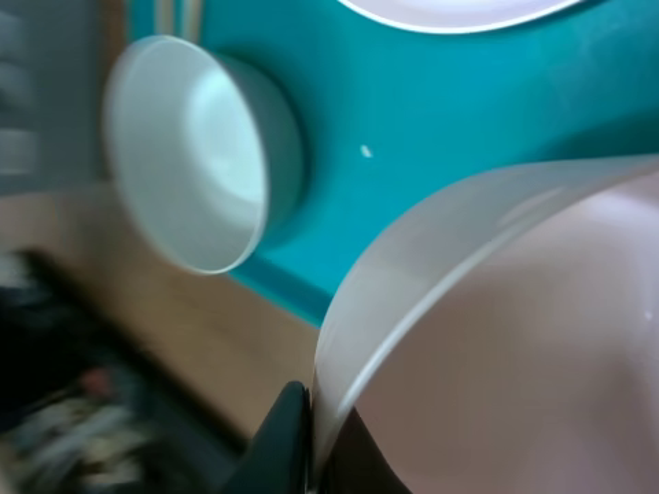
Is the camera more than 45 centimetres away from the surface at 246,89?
No
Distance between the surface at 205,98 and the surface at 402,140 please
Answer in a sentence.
The Euclidean distance from the surface at 205,98 to the surface at 402,140 measures 13.0 centimetres.
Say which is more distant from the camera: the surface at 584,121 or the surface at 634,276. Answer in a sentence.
Measured from the camera, the farther of the surface at 584,121 and the surface at 634,276 is the surface at 584,121.
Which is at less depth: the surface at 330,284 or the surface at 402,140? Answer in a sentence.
Between the surface at 402,140 and the surface at 330,284, the nearer to the camera turns out to be the surface at 402,140.
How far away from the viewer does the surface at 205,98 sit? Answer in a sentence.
In camera coordinates, the surface at 205,98 has a depth of 26.4 centimetres.
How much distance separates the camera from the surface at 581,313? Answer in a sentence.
The range from the camera to the surface at 581,313 is 13.0 centimetres.
